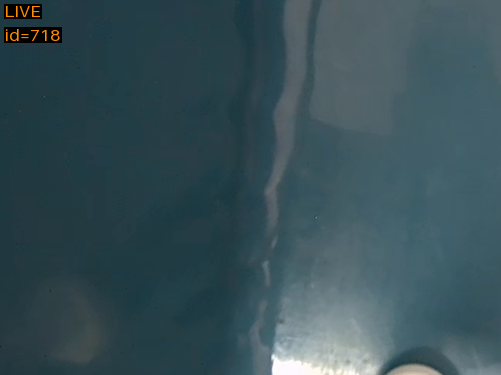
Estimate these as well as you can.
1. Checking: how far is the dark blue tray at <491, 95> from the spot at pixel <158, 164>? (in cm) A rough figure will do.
Approximately 6 cm.
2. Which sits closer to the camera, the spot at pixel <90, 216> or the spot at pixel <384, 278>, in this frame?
The spot at pixel <90, 216>.
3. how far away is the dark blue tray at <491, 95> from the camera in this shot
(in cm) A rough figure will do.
Approximately 9 cm.
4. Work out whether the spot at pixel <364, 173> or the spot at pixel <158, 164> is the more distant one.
The spot at pixel <364, 173>.
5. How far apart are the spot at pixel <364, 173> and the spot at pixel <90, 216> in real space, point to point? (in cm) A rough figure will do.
Approximately 5 cm.
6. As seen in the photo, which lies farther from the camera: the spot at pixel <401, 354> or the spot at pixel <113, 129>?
The spot at pixel <401, 354>.
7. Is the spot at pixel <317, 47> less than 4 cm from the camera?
No.
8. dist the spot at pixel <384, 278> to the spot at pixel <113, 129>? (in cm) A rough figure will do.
Approximately 6 cm.
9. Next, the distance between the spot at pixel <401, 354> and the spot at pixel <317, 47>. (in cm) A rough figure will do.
Approximately 6 cm.
